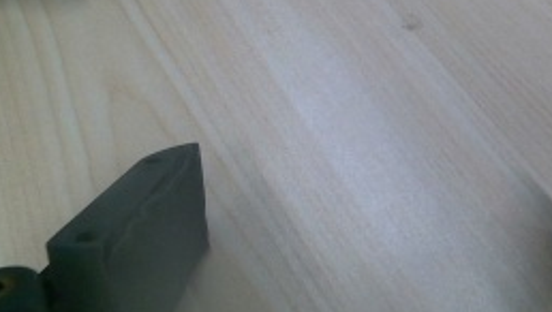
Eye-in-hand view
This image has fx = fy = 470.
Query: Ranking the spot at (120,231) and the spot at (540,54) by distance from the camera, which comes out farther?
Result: The spot at (540,54).
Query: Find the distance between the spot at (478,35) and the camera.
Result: 12.2 cm.
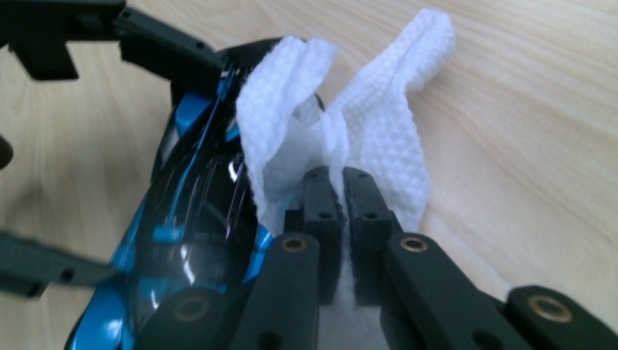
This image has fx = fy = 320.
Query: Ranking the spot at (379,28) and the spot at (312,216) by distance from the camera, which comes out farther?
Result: The spot at (379,28).
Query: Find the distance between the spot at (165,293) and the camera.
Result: 9.3 cm.
